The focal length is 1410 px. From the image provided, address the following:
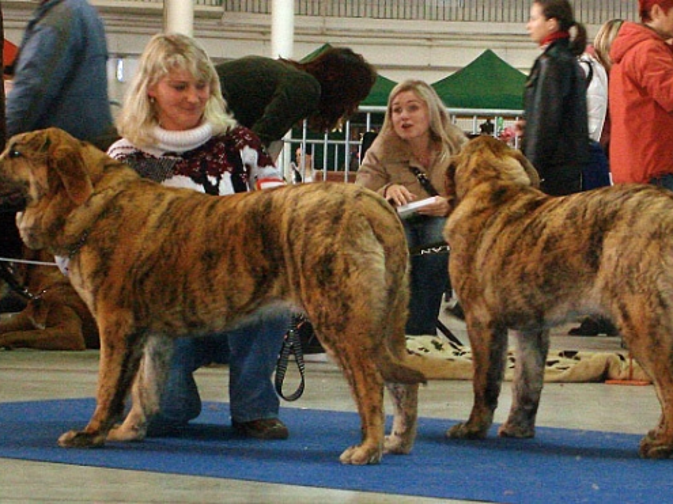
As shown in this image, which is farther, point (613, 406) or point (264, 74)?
point (264, 74)

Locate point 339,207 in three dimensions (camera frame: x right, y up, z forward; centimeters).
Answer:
(1, 12, 389)

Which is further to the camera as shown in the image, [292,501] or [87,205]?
[87,205]

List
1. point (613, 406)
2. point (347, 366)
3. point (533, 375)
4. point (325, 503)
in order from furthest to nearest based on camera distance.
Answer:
point (613, 406) → point (533, 375) → point (347, 366) → point (325, 503)

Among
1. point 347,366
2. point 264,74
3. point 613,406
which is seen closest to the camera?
point 347,366

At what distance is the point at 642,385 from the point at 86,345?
3.20 m

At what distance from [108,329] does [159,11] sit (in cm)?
2091

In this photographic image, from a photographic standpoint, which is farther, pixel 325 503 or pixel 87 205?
pixel 87 205

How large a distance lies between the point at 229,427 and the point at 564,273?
131 cm

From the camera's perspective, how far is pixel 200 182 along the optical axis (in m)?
4.70

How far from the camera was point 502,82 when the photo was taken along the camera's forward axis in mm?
17572

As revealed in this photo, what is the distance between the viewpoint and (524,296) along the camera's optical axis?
4.42 meters

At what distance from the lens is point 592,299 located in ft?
13.8

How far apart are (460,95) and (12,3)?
9.98 metres

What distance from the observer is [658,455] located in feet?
13.5

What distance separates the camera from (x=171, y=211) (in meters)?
4.23

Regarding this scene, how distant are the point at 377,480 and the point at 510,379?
3.08 metres

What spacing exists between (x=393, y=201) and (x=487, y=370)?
88.5 inches

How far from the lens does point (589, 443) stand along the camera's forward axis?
4.52 m

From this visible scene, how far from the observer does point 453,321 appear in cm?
1076

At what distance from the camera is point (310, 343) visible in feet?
24.5

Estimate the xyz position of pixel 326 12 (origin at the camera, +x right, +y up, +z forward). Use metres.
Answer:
(-0.17, 4.22, 24.86)

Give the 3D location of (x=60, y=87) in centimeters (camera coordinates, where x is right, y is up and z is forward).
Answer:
(-123, 73, 628)
